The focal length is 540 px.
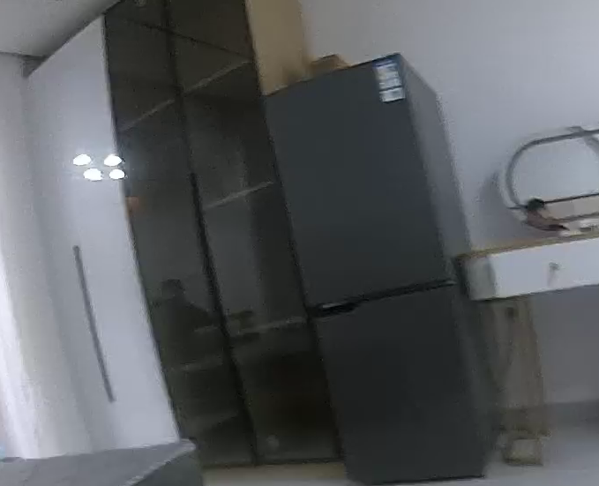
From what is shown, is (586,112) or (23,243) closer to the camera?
(586,112)

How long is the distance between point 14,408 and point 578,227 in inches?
109.24

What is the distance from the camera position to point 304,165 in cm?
180.7

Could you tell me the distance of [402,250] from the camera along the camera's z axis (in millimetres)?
1655

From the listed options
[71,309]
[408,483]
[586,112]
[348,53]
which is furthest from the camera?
[71,309]

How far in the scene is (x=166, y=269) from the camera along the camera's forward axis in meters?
2.252

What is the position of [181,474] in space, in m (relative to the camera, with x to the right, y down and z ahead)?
(-0.255, 0.461, 1.034)

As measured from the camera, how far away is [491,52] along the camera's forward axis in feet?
6.713

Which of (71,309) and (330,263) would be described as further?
(71,309)

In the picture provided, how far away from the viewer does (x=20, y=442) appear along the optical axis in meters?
2.515

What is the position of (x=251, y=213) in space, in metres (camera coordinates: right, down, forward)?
(-0.177, -0.113, 2.042)

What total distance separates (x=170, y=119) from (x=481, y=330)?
4.935 ft

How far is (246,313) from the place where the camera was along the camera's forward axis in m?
2.059

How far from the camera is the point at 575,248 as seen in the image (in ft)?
4.816

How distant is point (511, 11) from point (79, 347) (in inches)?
97.62

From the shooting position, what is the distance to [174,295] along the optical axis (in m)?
2.236

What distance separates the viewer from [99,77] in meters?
2.473

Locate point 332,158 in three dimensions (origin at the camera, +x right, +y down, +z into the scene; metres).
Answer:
(0.099, -0.279, 1.764)

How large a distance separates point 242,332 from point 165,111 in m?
1.006

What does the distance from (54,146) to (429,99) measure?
6.109ft

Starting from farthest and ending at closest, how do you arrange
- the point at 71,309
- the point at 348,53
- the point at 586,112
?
the point at 71,309 → the point at 348,53 → the point at 586,112

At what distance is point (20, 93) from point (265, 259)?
192.2cm

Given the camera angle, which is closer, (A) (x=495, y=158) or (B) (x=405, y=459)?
(B) (x=405, y=459)
